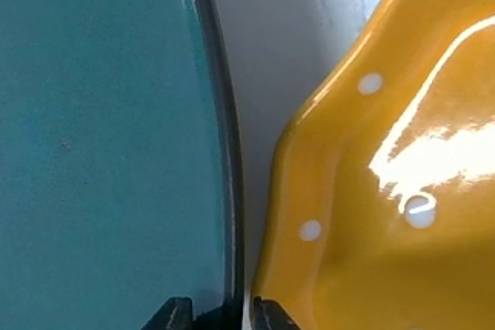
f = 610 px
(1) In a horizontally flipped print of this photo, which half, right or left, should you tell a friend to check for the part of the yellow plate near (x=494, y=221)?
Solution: left
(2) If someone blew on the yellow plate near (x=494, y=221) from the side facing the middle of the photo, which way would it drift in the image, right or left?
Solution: right
